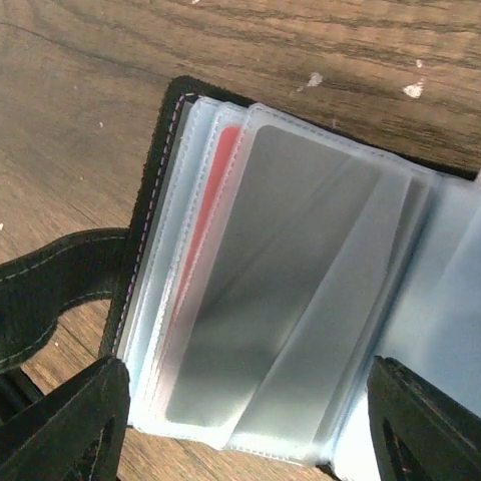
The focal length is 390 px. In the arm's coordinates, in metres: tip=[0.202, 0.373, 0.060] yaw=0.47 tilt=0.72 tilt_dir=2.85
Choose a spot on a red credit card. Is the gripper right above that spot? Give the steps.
Red credit card: at (207, 210)
Spot straight below the gripper: (276, 367)
Gap right in the image ≈ -0.007 m
Gap up in the image ≈ 0.041 m
Image right, in the arm's axes = (cos(yaw), sin(yaw)) = (cos(0.47), sin(0.47)) = (0.892, 0.453)
Image up, in the arm's axes = (-sin(yaw), cos(yaw)) = (-0.453, 0.892)
Move = gap right * image right + gap up * image up = -0.007 * (0.892, 0.453) + 0.041 * (-0.453, 0.892) = (-0.025, 0.033) m
New position = tip + move = (0.202, 0.373) + (-0.025, 0.033) = (0.177, 0.406) m
Distance to move = sqrt((-0.025)^2 + 0.033^2) = 0.041 m
Lined up (within 0.02 m)? 0.041 >= 0.02, so no
